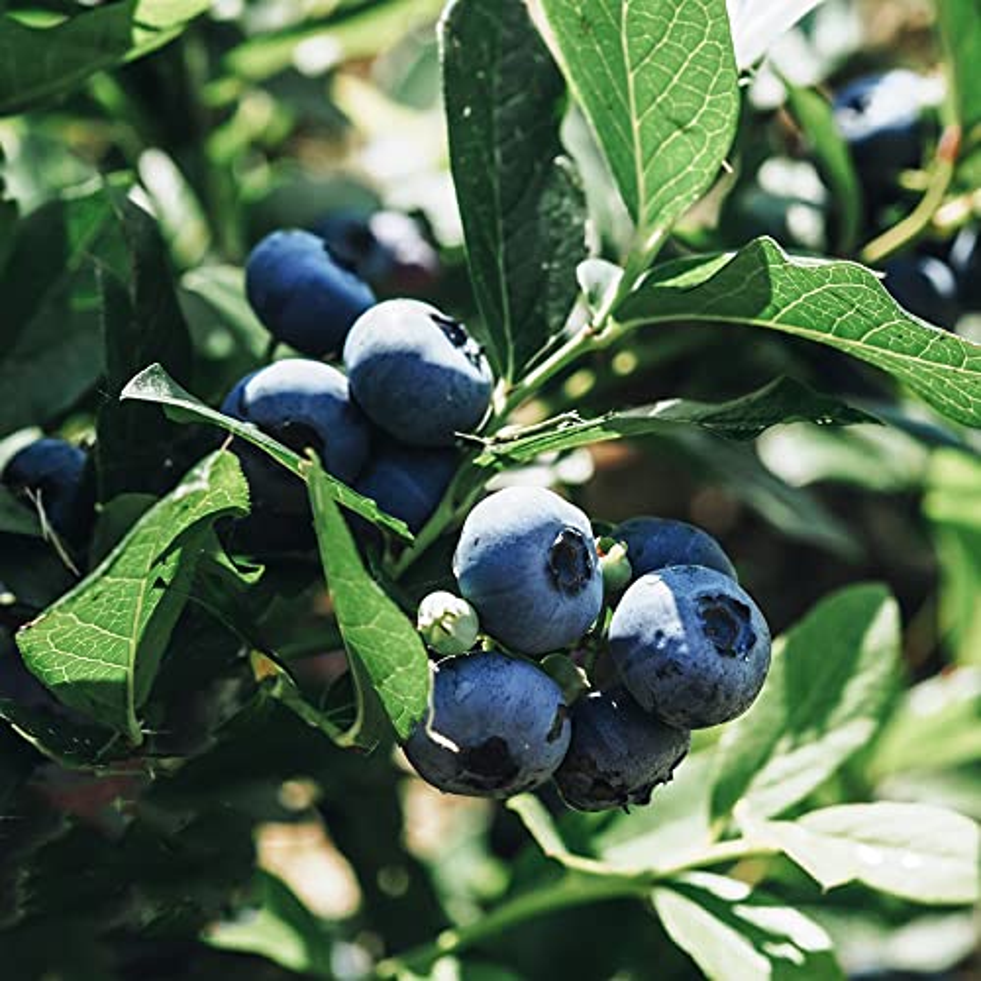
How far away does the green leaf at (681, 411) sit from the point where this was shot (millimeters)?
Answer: approximately 230 millimetres
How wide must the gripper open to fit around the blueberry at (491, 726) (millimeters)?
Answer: approximately 15 millimetres
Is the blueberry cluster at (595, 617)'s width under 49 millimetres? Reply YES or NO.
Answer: YES
